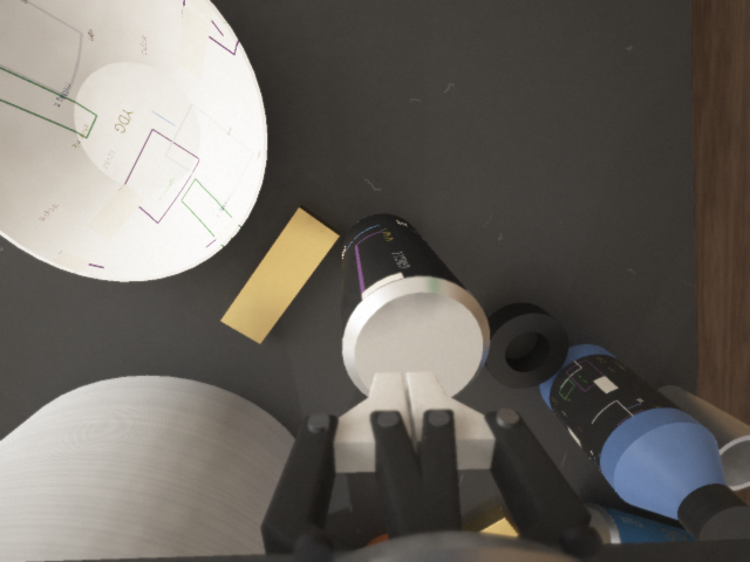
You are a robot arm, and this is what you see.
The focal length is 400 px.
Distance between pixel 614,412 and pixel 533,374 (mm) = 56
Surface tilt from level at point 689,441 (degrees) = 55
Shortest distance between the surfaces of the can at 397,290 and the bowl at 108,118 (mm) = 54
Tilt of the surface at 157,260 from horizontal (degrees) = 45
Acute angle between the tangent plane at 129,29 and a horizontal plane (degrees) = 41
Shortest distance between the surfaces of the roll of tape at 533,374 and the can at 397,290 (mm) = 66
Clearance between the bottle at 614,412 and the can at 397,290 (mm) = 130
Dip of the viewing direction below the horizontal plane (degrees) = 70
